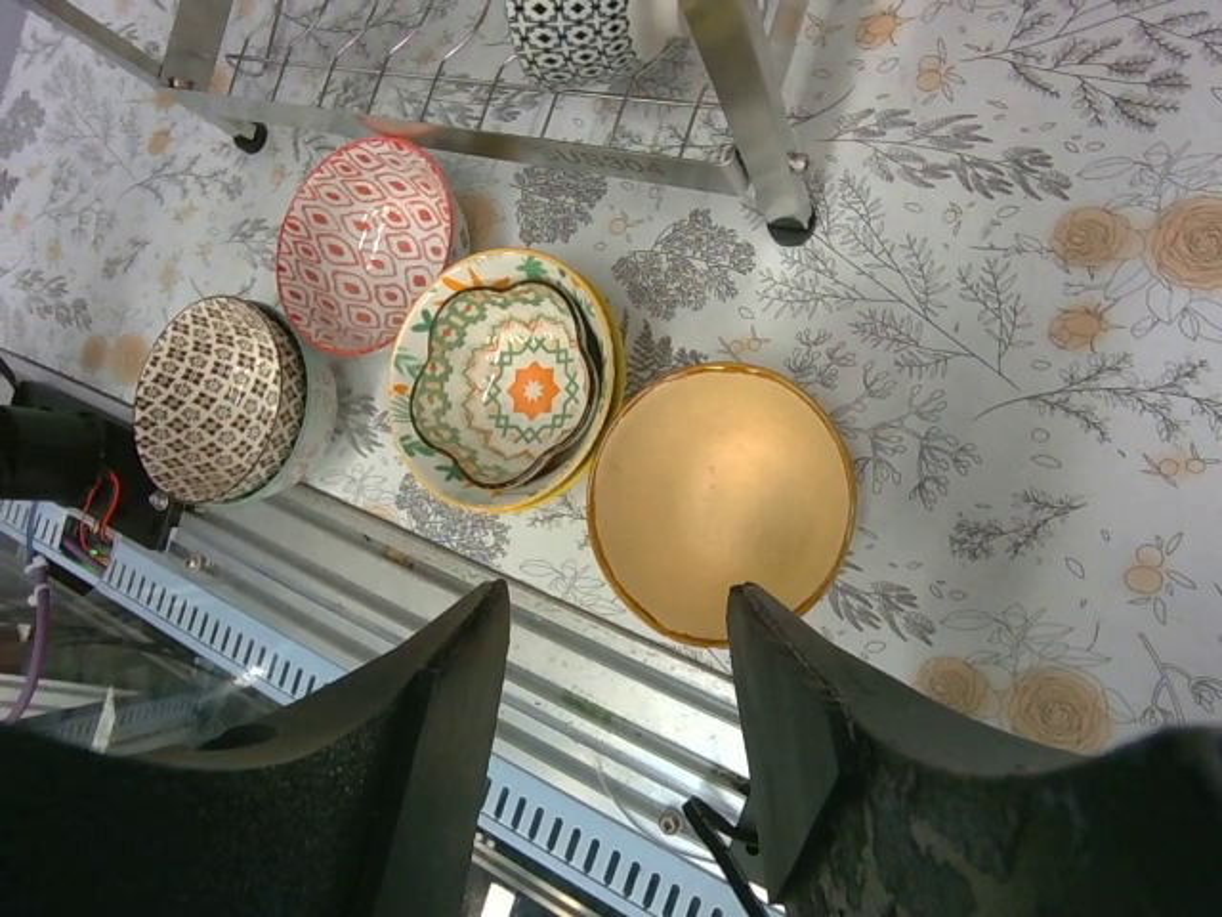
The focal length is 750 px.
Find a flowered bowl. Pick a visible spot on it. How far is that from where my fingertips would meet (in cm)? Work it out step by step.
Where the fingertips would meet: pixel (613, 560), depth ≈ 14.9 cm
Flowered bowl: pixel (499, 268), depth ≈ 35.1 cm
Ahead = object depth − fingertip depth = 35.1 − 14.9 = 20.2 cm
Right of the fingertips ≈ -5.5 cm
Down from the fingertips ≈ -11.2 cm
Distance = √(ahead² + right² + down²) = √(20.2² + (-5.5)² + (-11.2)²) = 23.7 cm
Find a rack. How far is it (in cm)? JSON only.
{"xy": [426, 71], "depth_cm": 45.6}
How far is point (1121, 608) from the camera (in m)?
0.302
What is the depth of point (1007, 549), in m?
0.319
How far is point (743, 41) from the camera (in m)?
0.225
